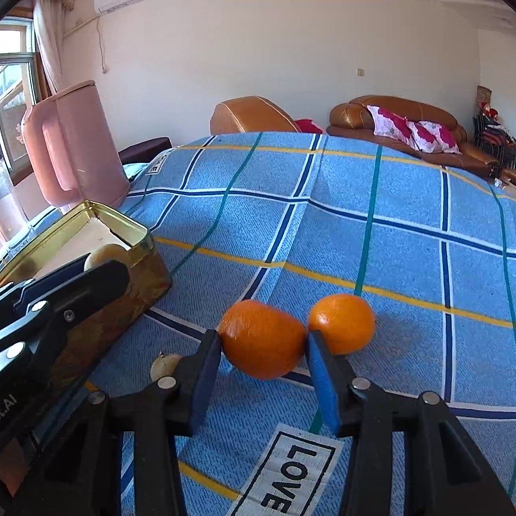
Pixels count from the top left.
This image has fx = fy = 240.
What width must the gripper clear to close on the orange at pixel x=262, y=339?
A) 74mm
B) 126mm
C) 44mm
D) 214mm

C

